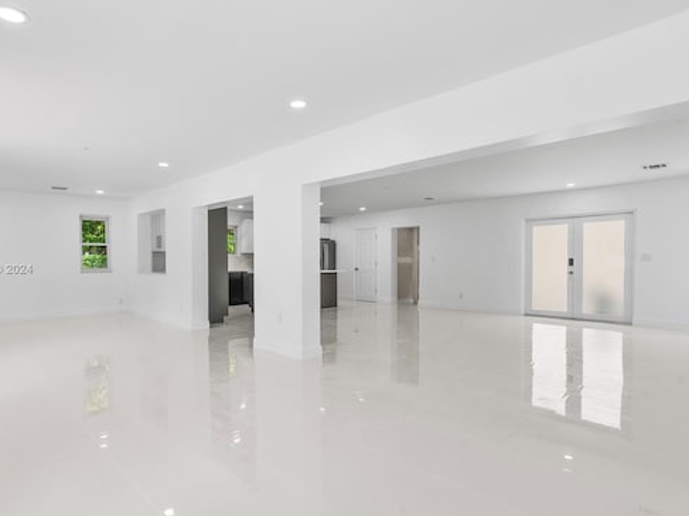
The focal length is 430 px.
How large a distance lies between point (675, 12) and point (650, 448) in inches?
102

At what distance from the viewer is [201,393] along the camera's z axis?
3658 millimetres

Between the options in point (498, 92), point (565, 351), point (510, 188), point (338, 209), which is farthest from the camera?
point (338, 209)

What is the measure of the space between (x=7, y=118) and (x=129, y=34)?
2.33 m

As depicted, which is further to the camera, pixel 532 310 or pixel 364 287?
pixel 364 287

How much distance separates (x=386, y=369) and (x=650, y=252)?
585 cm

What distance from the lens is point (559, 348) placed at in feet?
19.3

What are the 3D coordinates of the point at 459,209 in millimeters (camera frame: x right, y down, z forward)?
(2610, -1103, 10262)

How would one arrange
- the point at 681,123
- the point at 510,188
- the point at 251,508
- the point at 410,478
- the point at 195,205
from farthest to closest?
1. the point at 510,188
2. the point at 195,205
3. the point at 681,123
4. the point at 410,478
5. the point at 251,508

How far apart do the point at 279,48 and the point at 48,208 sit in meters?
7.72

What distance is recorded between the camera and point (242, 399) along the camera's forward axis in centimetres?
353

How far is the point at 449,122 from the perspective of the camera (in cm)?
364

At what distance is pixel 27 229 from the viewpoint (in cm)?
789

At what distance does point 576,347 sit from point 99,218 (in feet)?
30.1

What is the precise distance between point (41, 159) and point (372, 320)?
602 centimetres

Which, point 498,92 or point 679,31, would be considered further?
point 498,92

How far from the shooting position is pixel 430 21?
8.59ft

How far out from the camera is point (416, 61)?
3106mm

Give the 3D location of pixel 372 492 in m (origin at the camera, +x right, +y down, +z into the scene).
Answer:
(0.14, 1.19, 2.15)

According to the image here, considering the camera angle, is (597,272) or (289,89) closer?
(289,89)

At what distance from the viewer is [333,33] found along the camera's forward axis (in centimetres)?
269

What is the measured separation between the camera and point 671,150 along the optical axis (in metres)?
5.66

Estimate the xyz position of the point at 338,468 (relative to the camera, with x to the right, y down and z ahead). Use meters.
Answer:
(-0.04, 1.19, 2.39)
